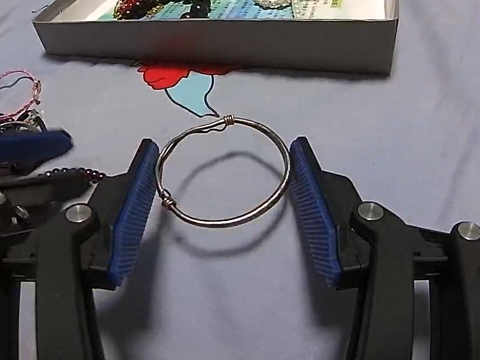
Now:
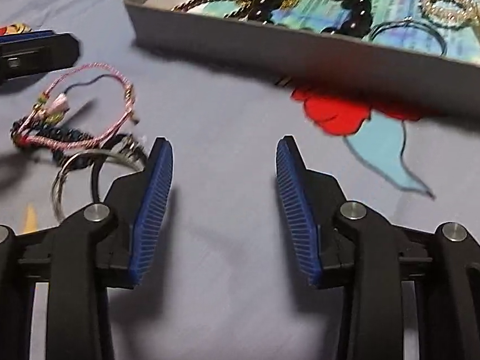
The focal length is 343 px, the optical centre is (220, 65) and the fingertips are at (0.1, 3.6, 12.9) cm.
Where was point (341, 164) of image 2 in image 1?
[160, 107]
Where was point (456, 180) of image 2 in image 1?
[246, 108]
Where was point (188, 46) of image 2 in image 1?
[77, 49]
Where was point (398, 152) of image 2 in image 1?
[203, 94]
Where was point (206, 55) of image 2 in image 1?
[89, 54]
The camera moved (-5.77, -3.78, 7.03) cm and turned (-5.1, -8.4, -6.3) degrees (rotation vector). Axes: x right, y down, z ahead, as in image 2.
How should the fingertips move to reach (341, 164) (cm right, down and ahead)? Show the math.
Same point in image 1: (160, 107)
Lens distortion: too large to triangulate
Estimated depth ≈ 13.3 cm
Right of the camera ≈ 5.1 cm
Down from the camera ≈ 4.1 cm
From the fingertips = (right, down, depth) - fingertips = (5.1, 4.1, 13.3) - (0.1, 3.6, 12.9) = (5.0, 0.5, 0.4) cm
Between the fingers? maybe
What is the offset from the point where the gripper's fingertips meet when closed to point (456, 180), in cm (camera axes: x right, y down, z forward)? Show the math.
Same point in image 1: (246, 108)
Lens distortion: too large to triangulate
Estimated depth ≈ 11.0 cm
Right of the camera ≈ 9.7 cm
Down from the camera ≈ 4.7 cm
From the fingertips = (right, down, depth) - fingertips = (9.7, 4.7, 11.0) - (0.1, 3.6, 12.9) = (9.6, 1.1, -1.9) cm
Between the fingers? no
